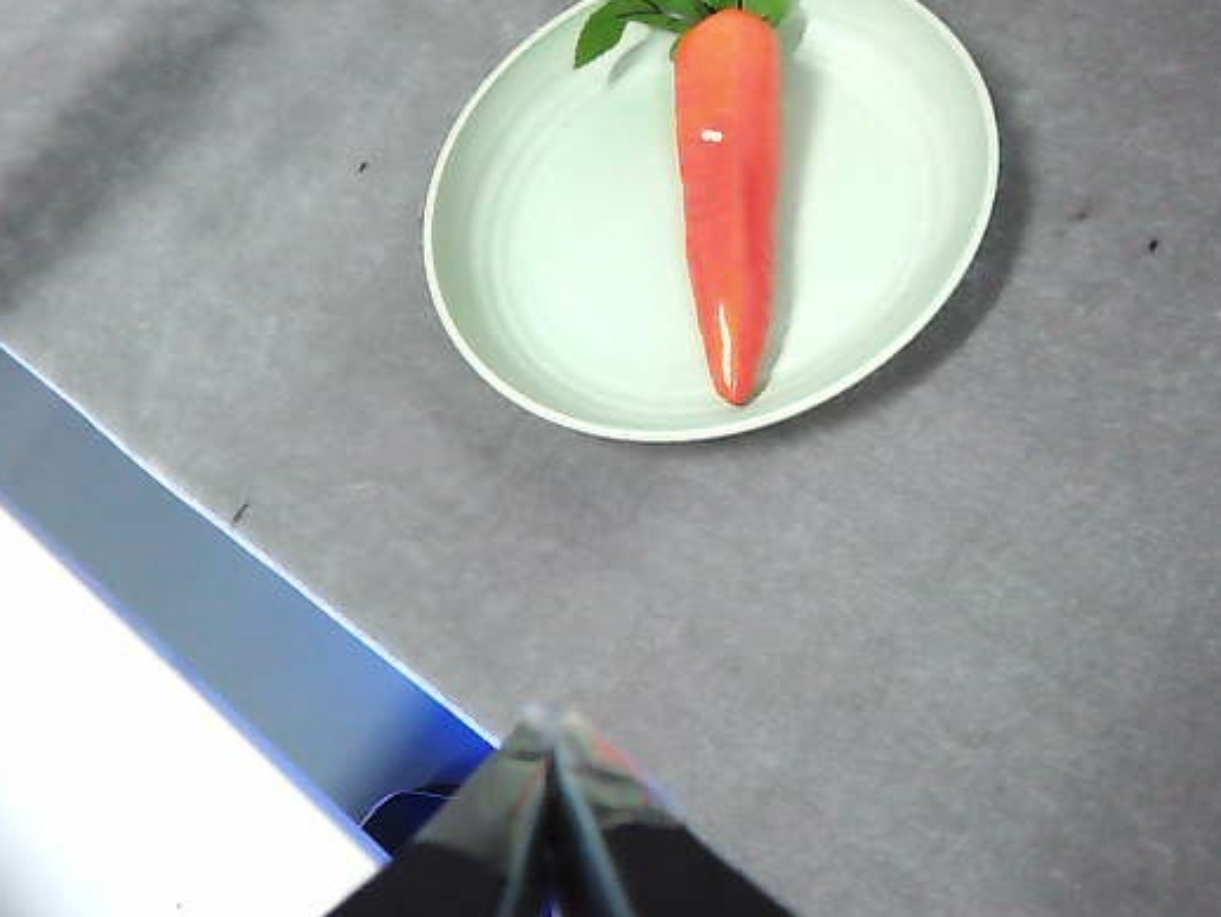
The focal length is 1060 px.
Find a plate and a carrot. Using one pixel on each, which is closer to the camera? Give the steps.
Plate: pixel (552, 206), depth ≈ 41.1 cm
Carrot: pixel (727, 53), depth ≈ 36.3 cm
Comparison: 36.3 < 41.1
Answer: carrot
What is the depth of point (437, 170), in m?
0.400
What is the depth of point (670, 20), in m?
0.394
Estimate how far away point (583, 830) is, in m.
0.100
